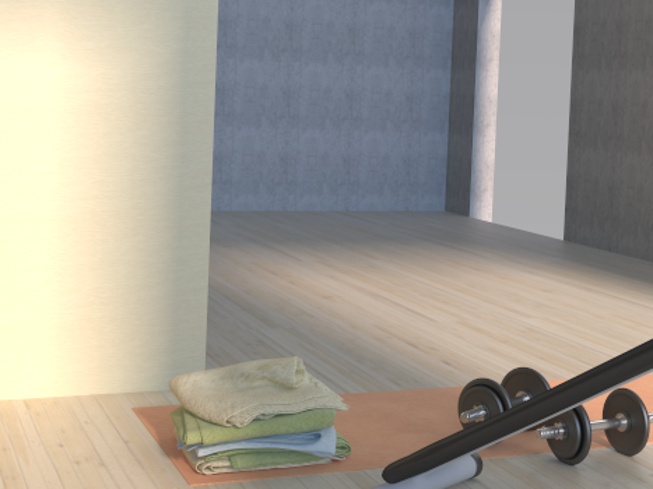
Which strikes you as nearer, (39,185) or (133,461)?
(133,461)

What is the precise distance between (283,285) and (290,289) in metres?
0.12

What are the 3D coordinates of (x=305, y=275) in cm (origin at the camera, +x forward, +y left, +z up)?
(619, 10, -15)

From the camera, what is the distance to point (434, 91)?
9.69 m

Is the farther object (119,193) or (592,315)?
(592,315)

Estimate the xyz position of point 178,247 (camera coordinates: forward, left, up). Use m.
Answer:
(3.79, 0.44, -0.01)

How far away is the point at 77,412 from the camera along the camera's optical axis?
3.56 m

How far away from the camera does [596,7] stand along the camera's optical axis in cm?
763

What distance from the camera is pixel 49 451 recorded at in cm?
319

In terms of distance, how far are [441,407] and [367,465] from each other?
0.63 m

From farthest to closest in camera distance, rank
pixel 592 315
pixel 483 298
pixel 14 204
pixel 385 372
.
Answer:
pixel 483 298 > pixel 592 315 > pixel 385 372 > pixel 14 204

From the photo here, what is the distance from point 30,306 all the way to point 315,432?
1064mm

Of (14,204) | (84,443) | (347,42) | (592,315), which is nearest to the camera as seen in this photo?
(84,443)

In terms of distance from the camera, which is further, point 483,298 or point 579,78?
point 579,78

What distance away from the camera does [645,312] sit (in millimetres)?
5417

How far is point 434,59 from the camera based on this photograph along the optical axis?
9651 mm

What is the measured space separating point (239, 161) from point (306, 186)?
0.56 m

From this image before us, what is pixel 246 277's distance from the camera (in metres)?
6.09

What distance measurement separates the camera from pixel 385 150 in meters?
9.61

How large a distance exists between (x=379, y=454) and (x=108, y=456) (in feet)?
2.19

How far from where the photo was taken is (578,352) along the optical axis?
14.8 feet

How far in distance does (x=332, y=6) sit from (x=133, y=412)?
244 inches

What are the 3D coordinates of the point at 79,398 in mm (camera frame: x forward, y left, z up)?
(3711, 707, -440)
